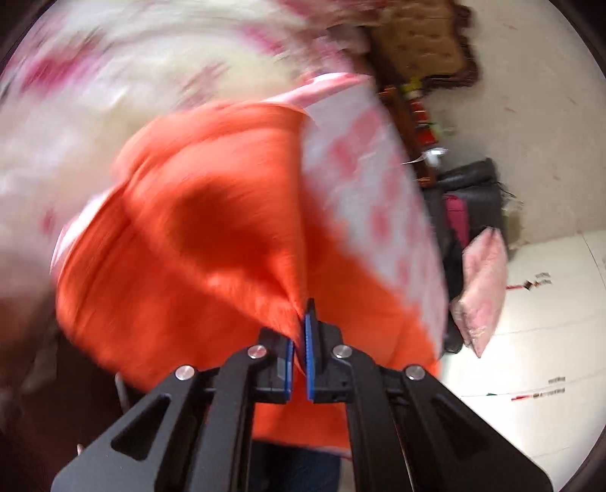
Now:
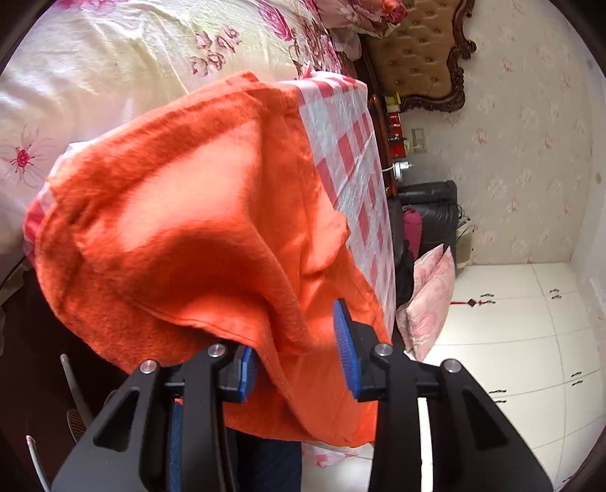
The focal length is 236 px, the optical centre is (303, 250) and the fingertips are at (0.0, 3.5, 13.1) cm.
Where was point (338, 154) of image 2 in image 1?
[330, 161]
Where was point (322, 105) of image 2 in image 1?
[310, 112]
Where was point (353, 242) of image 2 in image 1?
[366, 244]
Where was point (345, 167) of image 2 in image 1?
[345, 170]
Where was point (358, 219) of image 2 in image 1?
[372, 219]
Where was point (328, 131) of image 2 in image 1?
[315, 139]
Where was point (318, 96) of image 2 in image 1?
[305, 104]
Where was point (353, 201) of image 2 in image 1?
[361, 203]
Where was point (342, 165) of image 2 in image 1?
[338, 169]
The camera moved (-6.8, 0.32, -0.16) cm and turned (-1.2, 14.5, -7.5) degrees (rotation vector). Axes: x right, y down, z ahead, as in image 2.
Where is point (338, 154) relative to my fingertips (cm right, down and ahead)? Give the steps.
Match in image 1: (330, 161)
Lens distortion: small
With the camera's turn undone = (330, 161) rotated by (1.2, -14.5, 7.5) degrees = (282, 156)
Shift in x = 282 - 338 = -56 px
Pixels from centre = 282 - 303 = -21 px
Depth = (focal length × move right - pixels from centre × move ahead) / shift = (236 × (-6.8) - (-21) × (-0.16)) / (-56) = (-1604.8 - 3.36) / (-56) = -1608.16 / (-56) = 28.7 cm
Right of the camera ≈ 4.6 cm
Down from the camera ≈ -12.5 cm
From the fingertips = (right, down, depth) - fingertips = (4.6, -12.5, 28.7) - (0.0, 3.5, 13.1) = (4.6, -16.0, 15.6) cm
Between the fingers? no
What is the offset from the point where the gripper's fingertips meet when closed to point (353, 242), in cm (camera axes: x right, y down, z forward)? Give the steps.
Match in image 1: (366, 244)
Lens distortion: small
With the camera's turn undone = (366, 244) rotated by (1.2, -14.5, 7.5) degrees = (306, 243)
Shift in x = 306 - 353 = -47 px
Pixels from centre = 306 - 303 = 3 px
Depth = (focal length × move right - pixels from centre × move ahead) / shift = (236 × (-6.8) - 3 × (-0.16)) / (-47) = (-1604.8 - (-0.48)) / (-47) = -1604.32 / (-47) = 34.1 cm
Right of the camera = (x - centre x) × depth / focal length = (353 - 303) × 34.1 / 236 = 7.2 cm
Down from the camera = (y - centre y) × depth / focal length = (242 - 250) × 34.1 / 236 = -1.2 cm
From the fingertips = (right, down, depth) - fingertips = (7.2, -1.2, 34.1) - (0.0, 3.5, 13.1) = (7.2, -4.7, 21.0) cm
Between the fingers? no
